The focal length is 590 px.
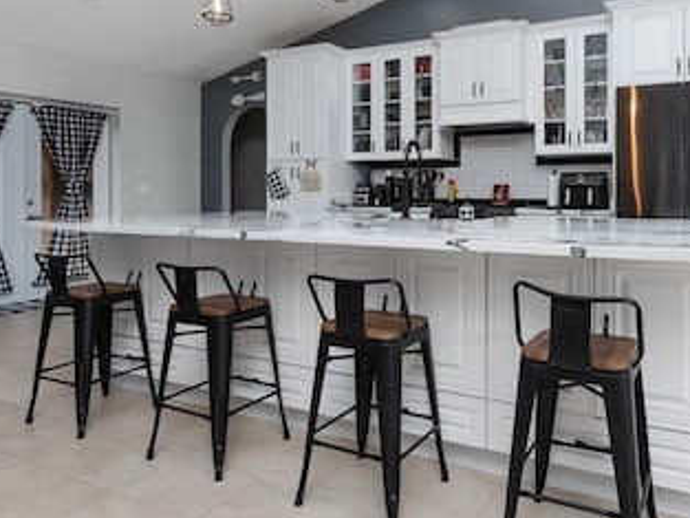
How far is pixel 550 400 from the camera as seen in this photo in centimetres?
202

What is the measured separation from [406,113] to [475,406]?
3587 mm

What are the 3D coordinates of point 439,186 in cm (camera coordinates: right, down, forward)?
(94, -72, 554)

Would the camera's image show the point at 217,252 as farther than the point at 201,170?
No

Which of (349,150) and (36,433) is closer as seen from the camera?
(36,433)

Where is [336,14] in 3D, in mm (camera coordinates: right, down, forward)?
(-68, -2560, 5872)

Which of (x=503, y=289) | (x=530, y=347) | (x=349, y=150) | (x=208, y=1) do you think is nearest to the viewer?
(x=530, y=347)

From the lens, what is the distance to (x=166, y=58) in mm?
6286

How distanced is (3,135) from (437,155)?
4.03m

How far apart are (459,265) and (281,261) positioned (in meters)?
0.93

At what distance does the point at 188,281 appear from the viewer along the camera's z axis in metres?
2.50

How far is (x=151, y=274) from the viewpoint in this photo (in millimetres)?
3434

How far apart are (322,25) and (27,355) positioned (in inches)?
158

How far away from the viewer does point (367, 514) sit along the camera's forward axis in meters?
2.14

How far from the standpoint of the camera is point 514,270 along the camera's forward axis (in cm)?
214

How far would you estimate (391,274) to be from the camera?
246cm

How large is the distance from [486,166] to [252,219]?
9.00ft

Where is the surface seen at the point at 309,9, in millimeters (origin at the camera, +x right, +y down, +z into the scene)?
(-326, -2490, 5636)

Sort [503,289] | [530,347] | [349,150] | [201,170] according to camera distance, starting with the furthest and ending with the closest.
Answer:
[201,170], [349,150], [503,289], [530,347]

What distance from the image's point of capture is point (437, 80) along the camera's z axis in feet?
16.5

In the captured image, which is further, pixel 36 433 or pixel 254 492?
pixel 36 433

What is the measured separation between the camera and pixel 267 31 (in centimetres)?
598

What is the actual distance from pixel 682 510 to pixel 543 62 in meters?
3.60
